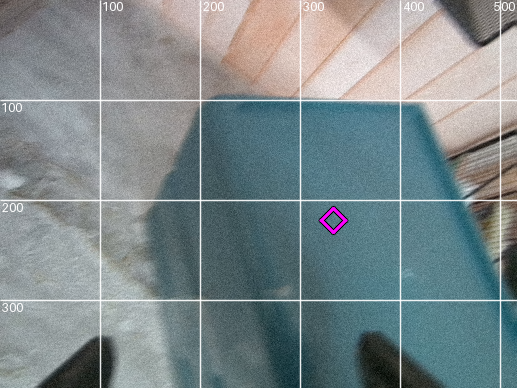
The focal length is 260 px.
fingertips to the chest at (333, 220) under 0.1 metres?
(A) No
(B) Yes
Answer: B
